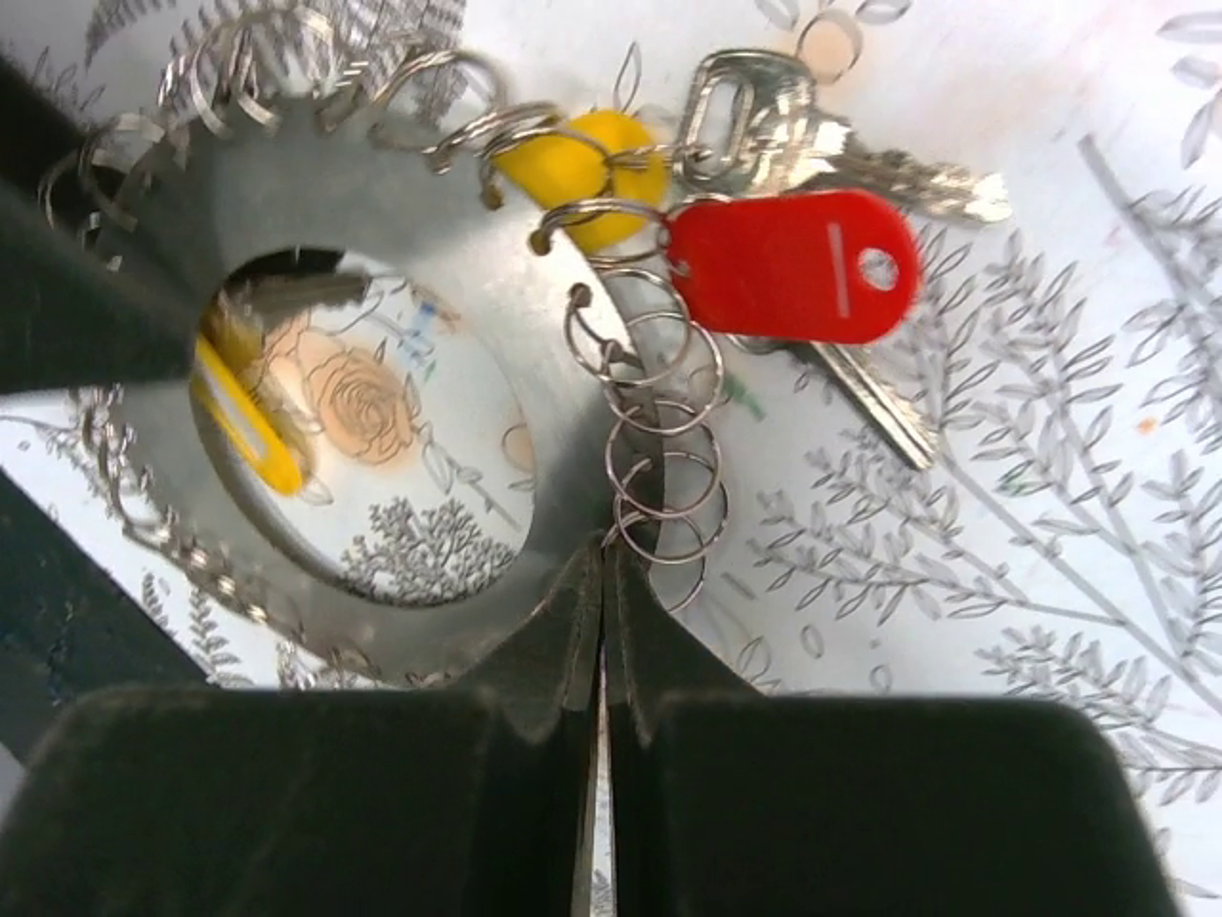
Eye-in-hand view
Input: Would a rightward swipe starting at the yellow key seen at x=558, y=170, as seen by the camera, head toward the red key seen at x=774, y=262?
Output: Yes
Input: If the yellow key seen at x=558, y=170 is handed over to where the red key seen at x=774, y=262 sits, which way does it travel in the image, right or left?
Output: Right
